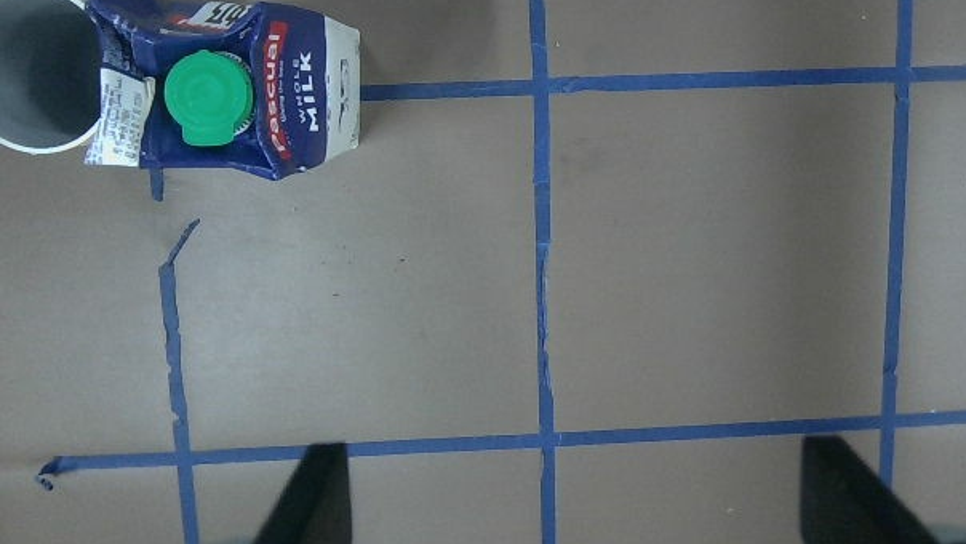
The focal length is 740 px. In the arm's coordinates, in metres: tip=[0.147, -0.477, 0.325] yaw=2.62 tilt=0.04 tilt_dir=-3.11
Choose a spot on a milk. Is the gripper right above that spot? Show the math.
Milk: at (224, 100)
Where the gripper would land: (519, 239)
Gap right in the image ≈ -0.118 m
Gap up in the image ≈ 0.085 m
Image right, in the arm's axes = (cos(yaw), sin(yaw)) = (cos(2.62), sin(2.62)) = (-0.867, 0.498)
Image up, in the arm's axes = (-sin(yaw), cos(yaw)) = (-0.498, -0.867)
Move = gap right × image right + gap up × image up = -0.118 × (-0.867, 0.498) + 0.085 × (-0.498, -0.867) = (0.060, -0.132) m
New position = tip + move = (0.147, -0.477) + (0.060, -0.132) = (0.207, -0.609) m
Length of the move = √(0.060² + (-0.132)²) = 0.145 m
Lined up (within 0.02 m)? 0.145 ≥ 0.02, so no
